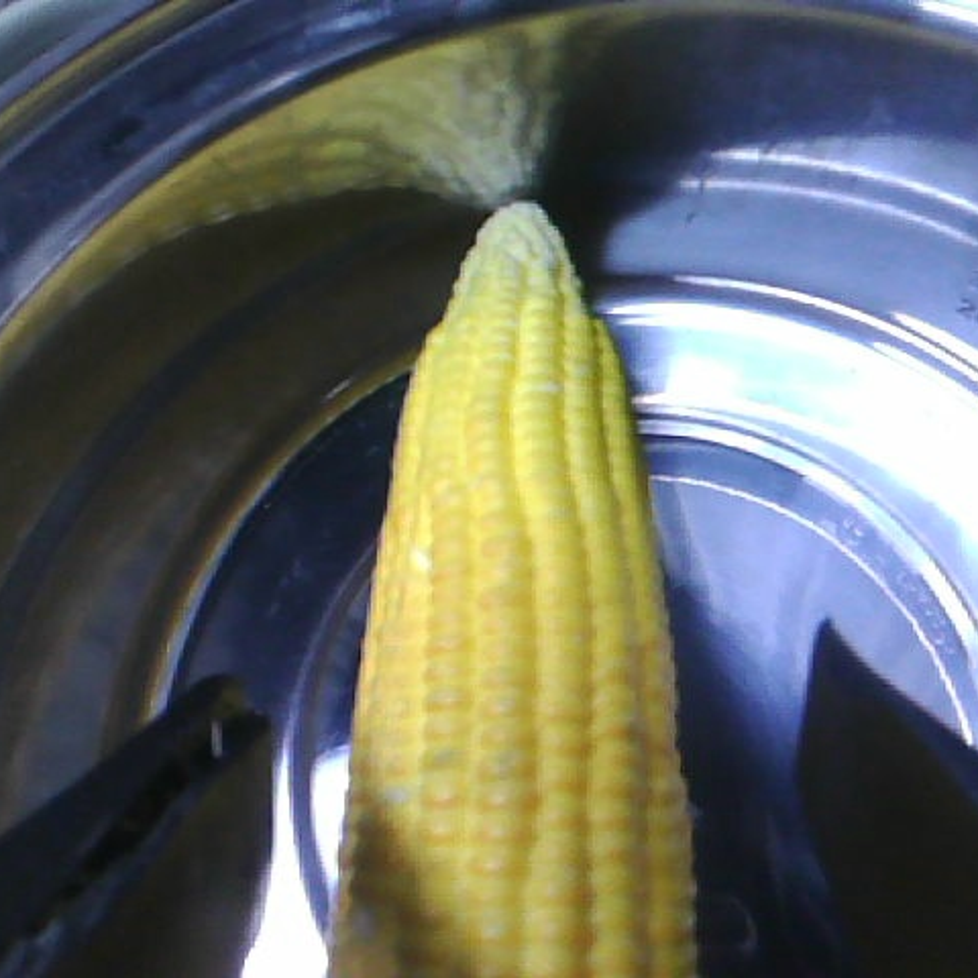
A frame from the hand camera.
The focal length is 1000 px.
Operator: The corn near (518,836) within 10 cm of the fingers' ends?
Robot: Yes
